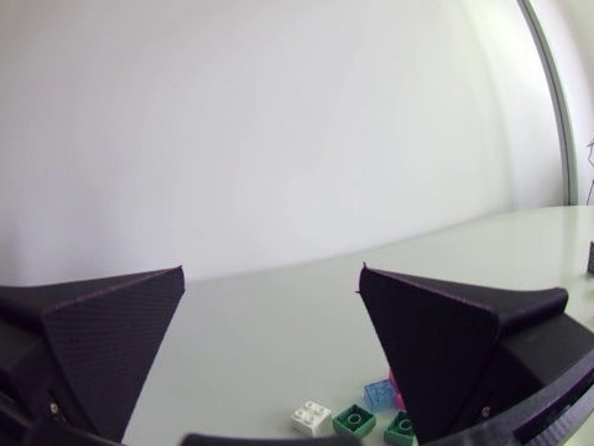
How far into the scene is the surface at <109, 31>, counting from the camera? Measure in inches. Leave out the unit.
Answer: 24.1
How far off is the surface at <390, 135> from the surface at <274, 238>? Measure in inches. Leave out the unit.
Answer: 18.1
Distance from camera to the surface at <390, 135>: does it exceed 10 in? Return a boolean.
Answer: True
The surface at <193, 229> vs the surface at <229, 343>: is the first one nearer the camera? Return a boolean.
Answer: False
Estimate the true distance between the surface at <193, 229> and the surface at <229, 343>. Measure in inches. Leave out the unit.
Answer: 16.3
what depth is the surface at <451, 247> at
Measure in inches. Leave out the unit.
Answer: 27.0
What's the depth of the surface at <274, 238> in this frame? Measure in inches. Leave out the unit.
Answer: 31.3
